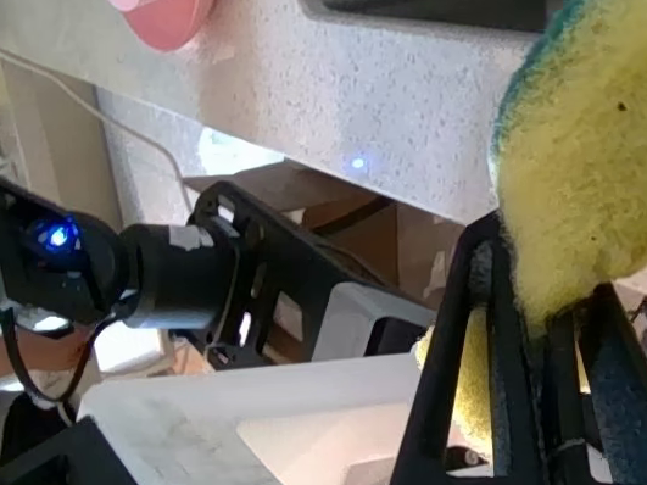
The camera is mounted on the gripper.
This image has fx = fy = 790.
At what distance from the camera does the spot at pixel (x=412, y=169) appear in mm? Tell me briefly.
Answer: Roughly 449 mm.
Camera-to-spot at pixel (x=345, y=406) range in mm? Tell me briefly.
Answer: I'd say 400 mm.
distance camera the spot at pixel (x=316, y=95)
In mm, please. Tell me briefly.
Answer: Roughly 513 mm from the viewpoint.
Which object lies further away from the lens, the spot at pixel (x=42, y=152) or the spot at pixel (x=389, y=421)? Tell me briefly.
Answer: The spot at pixel (x=42, y=152), I'd say.
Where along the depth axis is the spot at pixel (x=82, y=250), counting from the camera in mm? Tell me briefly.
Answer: About 595 mm.
